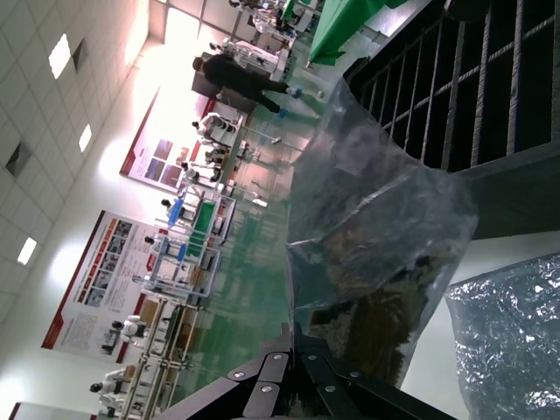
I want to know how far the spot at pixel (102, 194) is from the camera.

Approx. 668.5 centimeters

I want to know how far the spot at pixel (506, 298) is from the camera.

Approx. 37.8 centimeters

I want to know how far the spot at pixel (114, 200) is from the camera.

Approx. 671.6 centimeters

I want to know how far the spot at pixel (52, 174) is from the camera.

Approx. 572.8 centimeters

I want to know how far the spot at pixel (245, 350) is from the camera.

Approx. 352.0 centimeters

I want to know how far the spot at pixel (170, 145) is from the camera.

Approx. 716.3 centimeters

